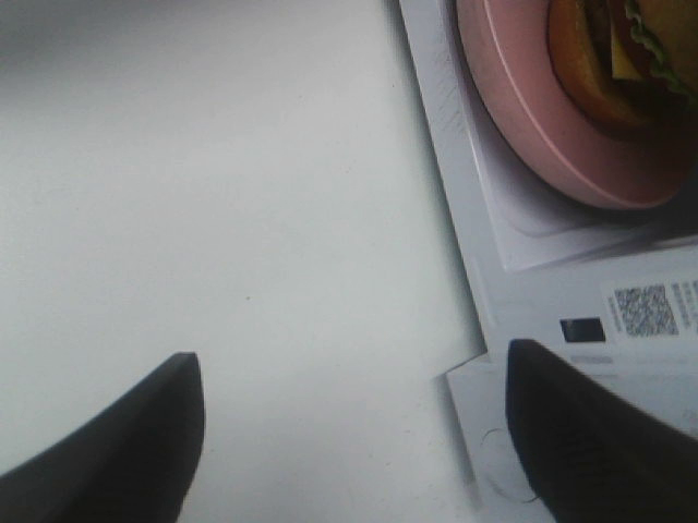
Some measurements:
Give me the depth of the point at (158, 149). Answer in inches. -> 10.0 in.
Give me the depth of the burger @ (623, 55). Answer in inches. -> 11.8 in.
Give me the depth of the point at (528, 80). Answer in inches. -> 12.7 in.
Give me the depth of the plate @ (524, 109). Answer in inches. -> 10.3 in.
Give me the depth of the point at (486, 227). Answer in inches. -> 11.6 in.
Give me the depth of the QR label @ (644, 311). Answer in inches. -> 8.2 in.
